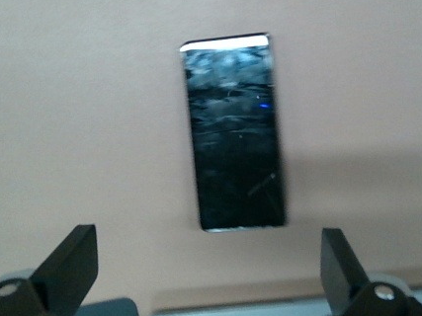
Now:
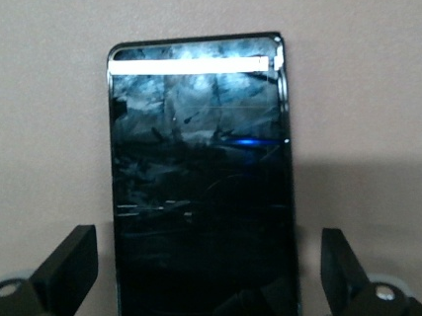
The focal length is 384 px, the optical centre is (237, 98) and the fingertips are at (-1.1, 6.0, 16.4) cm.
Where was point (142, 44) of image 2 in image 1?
[196, 42]
